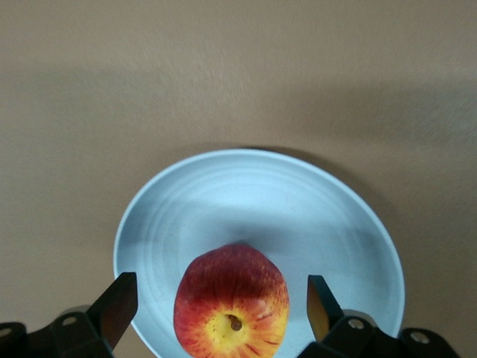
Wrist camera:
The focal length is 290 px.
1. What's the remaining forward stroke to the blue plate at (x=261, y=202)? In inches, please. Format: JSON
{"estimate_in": 1.4}
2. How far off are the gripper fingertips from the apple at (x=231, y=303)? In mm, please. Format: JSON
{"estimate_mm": 11}
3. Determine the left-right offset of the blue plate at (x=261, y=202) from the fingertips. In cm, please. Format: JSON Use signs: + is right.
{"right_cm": 2.4}
